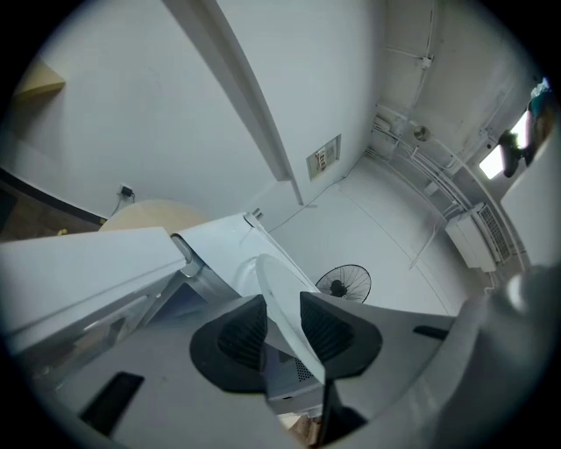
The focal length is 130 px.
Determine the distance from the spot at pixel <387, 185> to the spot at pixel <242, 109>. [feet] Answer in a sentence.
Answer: The distance separating the spot at pixel <387, 185> and the spot at pixel <242, 109> is roughly 7.4 feet.
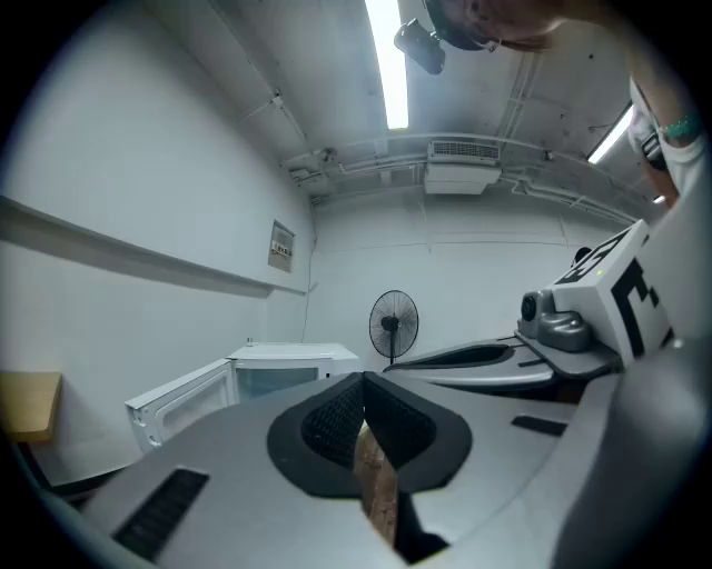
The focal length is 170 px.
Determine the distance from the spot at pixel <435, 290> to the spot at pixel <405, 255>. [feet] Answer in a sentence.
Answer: The distance separating the spot at pixel <435, 290> and the spot at pixel <405, 255> is roughly 2.0 feet.
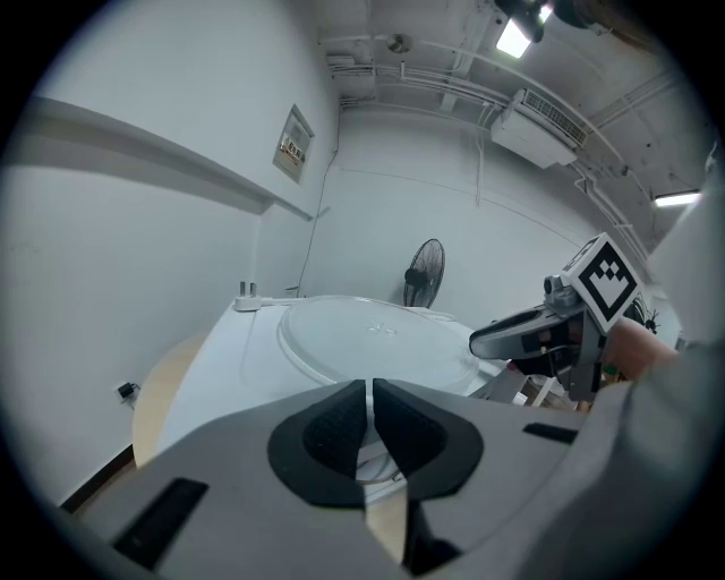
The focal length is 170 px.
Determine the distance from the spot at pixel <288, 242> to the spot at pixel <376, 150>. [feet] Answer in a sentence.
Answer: The distance separating the spot at pixel <288, 242> and the spot at pixel <376, 150> is roughly 4.7 feet.
